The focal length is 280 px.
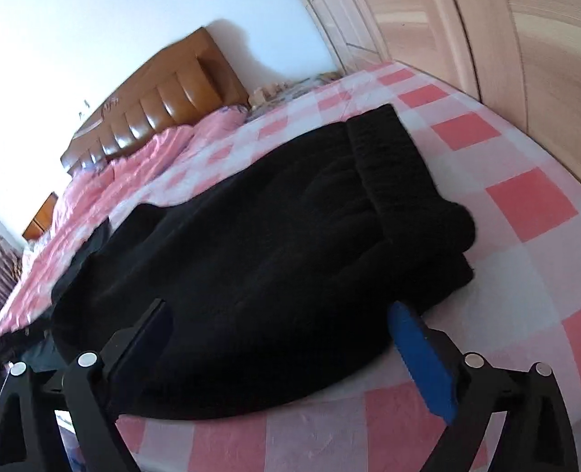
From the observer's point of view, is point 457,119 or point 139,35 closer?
point 457,119

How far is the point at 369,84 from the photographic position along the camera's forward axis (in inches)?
15.27

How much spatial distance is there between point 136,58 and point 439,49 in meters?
1.98

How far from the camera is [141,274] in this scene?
0.26 meters

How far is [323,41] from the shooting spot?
1.41 metres

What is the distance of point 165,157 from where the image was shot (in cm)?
118.8

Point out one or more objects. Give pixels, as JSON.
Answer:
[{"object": "pants", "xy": [278, 252]}]

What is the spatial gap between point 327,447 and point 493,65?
31.0cm

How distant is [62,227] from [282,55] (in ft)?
5.43

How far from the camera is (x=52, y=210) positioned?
2314 millimetres

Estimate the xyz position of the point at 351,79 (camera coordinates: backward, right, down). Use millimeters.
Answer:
(-444, 114, -284)

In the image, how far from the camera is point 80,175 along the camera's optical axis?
1.60 m

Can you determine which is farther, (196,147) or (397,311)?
(196,147)

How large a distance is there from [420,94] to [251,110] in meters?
1.45

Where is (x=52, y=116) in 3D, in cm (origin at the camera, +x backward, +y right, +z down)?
(-163.2, -211.2, -105.0)

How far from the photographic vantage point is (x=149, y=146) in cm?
144.8

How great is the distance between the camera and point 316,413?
0.404ft

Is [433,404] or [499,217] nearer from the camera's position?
[433,404]
